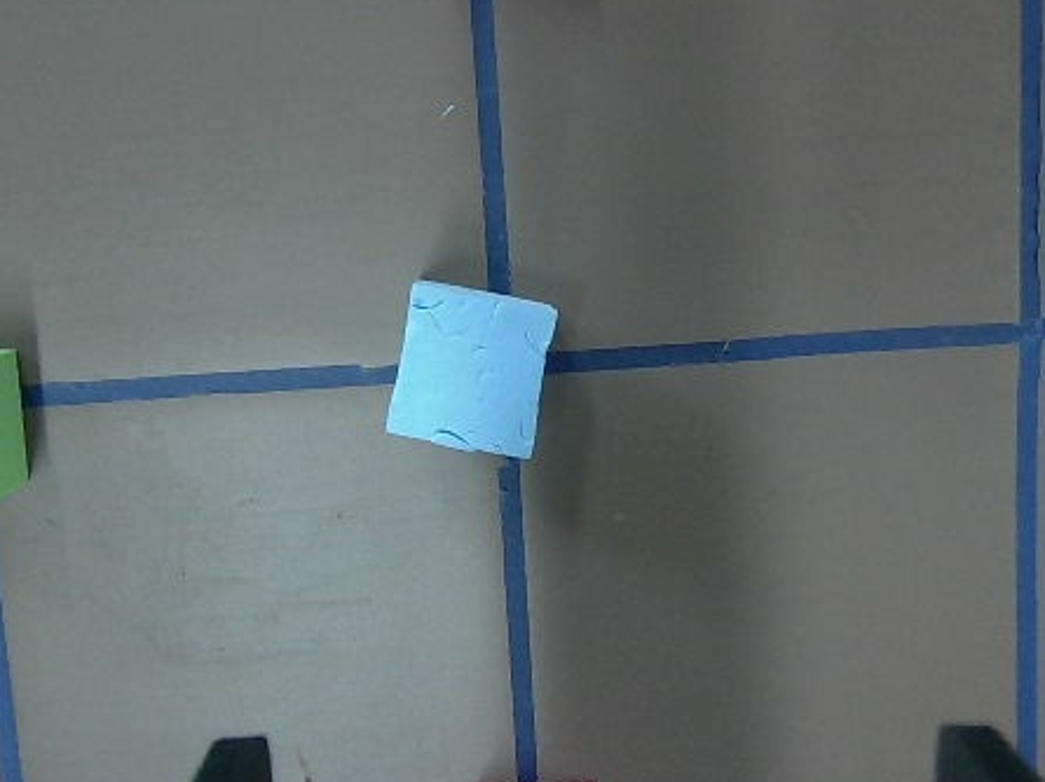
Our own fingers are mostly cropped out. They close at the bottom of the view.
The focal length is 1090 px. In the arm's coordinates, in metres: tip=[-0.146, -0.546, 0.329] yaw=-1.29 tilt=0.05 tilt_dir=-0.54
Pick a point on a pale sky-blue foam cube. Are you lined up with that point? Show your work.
Pale sky-blue foam cube: at (467, 389)
Going straight down, the gripper lands at: (524, 455)
Offset right in the image ≈ -0.023 m
Offset up in the image ≈ 0.026 m
Image right, in the arm's axes = (cos(yaw), sin(yaw)) = (cos(-1.29), sin(-1.29)) = (0.277, -0.961)
Image up, in the arm's axes = (-sin(yaw), cos(yaw)) = (0.961, 0.277)
Move = offset right × image right + offset up × image up = -0.023 × (0.277, -0.961) + 0.026 × (0.961, 0.277) = (0.019, 0.029) m
Target = tip + move = (-0.146, -0.546) + (0.019, 0.029) = (-0.127, -0.517) m
Length of the move = √(0.019² + 0.029²) = 0.035 m
Lined up (within 0.02 m)? 0.035 ≥ 0.02, so no
